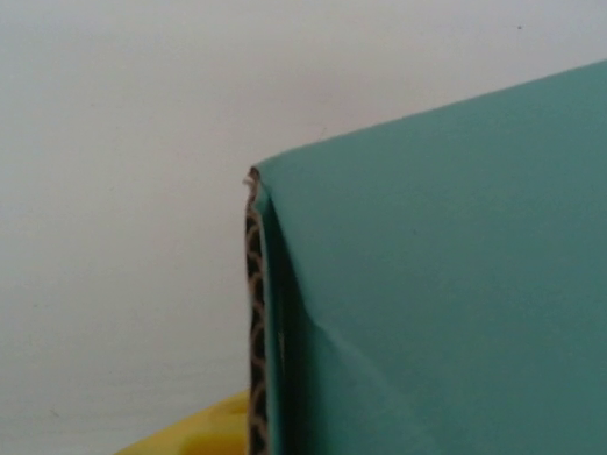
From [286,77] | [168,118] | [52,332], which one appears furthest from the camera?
[286,77]

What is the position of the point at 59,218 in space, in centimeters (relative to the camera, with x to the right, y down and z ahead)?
(-10.6, -0.4, 19.7)

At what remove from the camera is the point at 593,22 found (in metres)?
0.34

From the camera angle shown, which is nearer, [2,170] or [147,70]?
[2,170]

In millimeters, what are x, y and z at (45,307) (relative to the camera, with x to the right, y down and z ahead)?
(-104, 32, 180)

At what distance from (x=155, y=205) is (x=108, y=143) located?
1.57 inches

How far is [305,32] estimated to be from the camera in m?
0.28

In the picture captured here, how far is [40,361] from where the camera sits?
17.2cm

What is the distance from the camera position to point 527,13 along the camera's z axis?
329 millimetres

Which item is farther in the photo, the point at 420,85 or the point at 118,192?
the point at 420,85

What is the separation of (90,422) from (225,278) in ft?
0.25

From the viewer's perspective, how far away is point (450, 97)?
0.28 metres

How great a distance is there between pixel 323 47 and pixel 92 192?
6.17 inches

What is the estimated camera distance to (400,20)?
0.976 ft

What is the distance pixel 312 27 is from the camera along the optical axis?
278mm

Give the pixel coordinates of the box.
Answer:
(477, 310)

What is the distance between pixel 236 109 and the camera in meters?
0.24
